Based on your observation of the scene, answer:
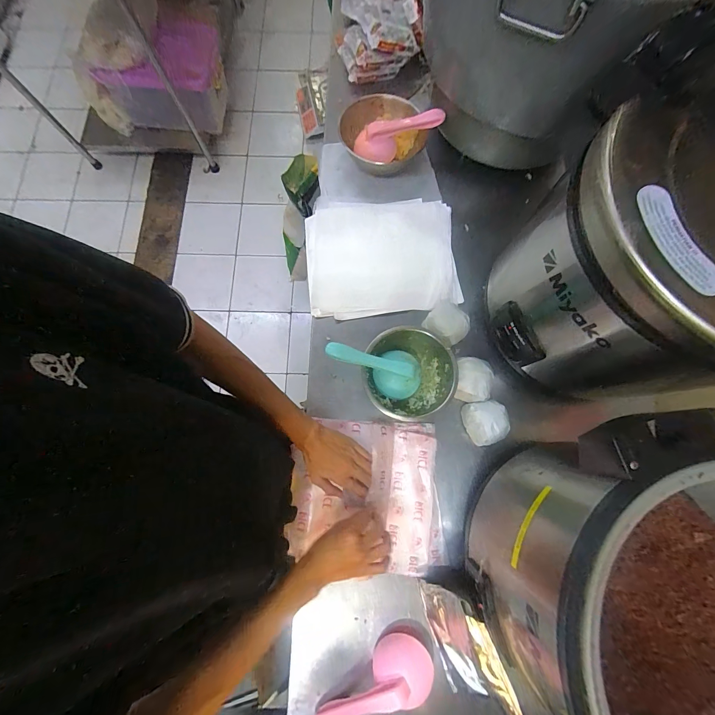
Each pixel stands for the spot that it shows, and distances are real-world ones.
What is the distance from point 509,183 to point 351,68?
47.9 centimetres

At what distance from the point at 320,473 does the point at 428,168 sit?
0.676 meters

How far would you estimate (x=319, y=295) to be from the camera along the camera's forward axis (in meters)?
0.691

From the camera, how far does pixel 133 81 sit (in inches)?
58.52

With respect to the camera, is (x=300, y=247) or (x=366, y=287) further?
(x=300, y=247)

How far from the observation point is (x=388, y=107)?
0.750 metres

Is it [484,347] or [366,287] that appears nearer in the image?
[484,347]

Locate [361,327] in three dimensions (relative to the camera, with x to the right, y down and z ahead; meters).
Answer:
(0.009, -0.064, 0.687)

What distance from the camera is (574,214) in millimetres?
408

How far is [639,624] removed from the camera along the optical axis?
1.495 ft

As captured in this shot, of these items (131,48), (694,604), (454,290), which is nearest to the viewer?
(694,604)

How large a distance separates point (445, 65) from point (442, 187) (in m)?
0.261

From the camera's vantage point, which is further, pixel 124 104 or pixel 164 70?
pixel 124 104

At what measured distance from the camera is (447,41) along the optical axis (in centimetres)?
71.5

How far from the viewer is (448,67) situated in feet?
2.514

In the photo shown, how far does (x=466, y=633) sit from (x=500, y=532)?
0.502 ft

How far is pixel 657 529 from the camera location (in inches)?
18.99

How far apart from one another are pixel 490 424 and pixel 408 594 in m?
0.337

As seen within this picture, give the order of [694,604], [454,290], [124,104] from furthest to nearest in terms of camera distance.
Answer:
[124,104]
[454,290]
[694,604]

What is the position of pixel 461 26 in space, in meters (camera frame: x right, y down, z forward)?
(0.218, -0.694, 0.682)

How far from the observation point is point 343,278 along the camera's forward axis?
2.330 ft

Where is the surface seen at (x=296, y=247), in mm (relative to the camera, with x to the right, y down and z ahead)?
(-281, -507, 1501)

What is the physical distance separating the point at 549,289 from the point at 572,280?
3.6cm
